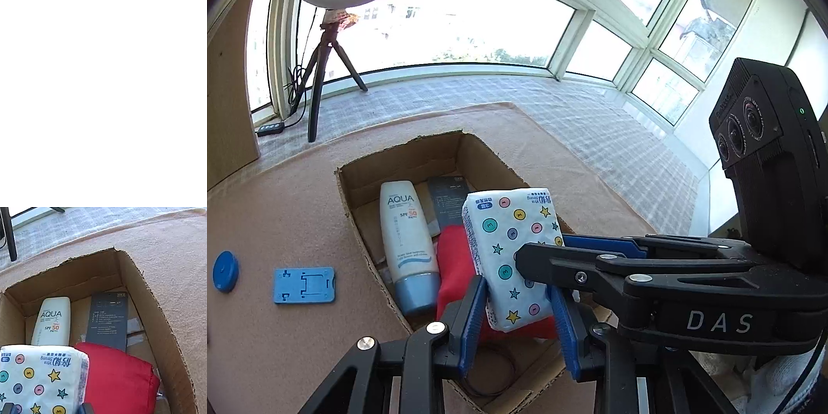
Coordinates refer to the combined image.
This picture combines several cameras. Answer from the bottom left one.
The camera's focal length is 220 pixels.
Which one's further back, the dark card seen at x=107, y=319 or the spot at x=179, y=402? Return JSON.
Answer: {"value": "dark card seen at x=107, y=319"}
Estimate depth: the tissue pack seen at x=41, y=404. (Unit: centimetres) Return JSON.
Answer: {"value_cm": 9.9}
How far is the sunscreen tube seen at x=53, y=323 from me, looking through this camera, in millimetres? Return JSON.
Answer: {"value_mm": 251}
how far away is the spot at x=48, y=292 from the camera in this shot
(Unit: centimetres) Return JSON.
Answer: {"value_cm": 29.1}
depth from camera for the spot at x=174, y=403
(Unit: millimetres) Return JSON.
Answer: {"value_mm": 188}
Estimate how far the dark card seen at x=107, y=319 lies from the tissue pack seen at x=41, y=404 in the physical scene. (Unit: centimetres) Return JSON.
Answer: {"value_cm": 18.2}
